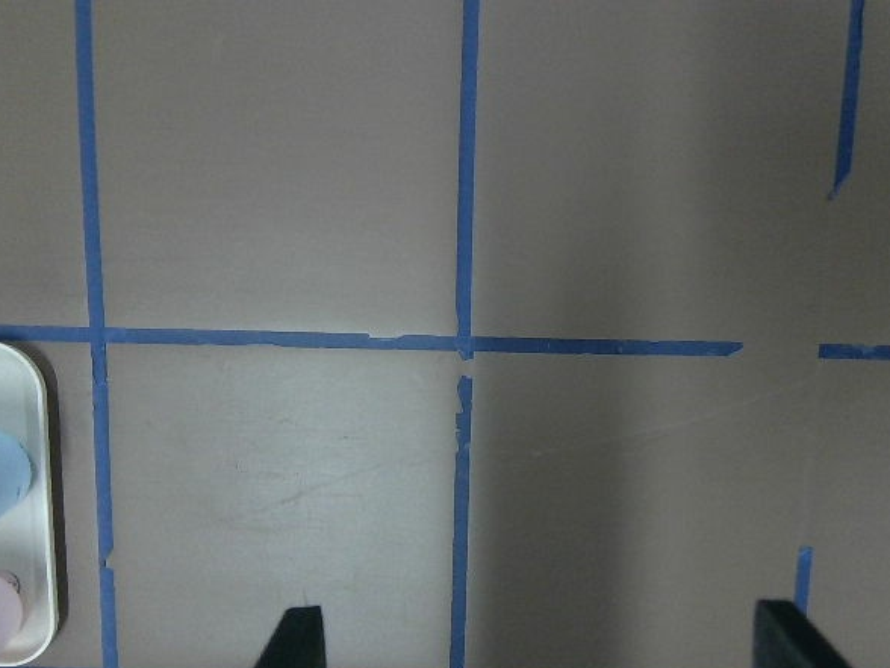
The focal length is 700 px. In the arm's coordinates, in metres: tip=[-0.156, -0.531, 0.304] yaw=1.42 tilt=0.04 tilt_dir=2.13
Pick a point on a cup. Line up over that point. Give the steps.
Cup: pixel (11, 461)
Going straight down, the gripper lands at: (489, 412)
Offset right in the picture: about -0.307 m
Offset up in the picture: about -0.021 m
Picture right, in the arm's axes = (cos(yaw), sin(yaw)) = (cos(1.42), sin(1.42)) = (0.150, 0.989)
Picture up, in the arm's axes = (-sin(yaw), cos(yaw)) = (-0.989, 0.150)
Move = offset right * picture right + offset up * picture up = -0.307 * (0.150, 0.989) + (-0.021) * (-0.989, 0.150) = (-0.025, -0.307) m
New position = tip + move = (-0.156, -0.531) + (-0.025, -0.307) = (-0.181, -0.838) m
Length of the move = sqrt((-0.025)^2 + (-0.307)^2) = 0.308 m
Lined up before moving (within 0.02 m)? 0.308 >= 0.02, so no
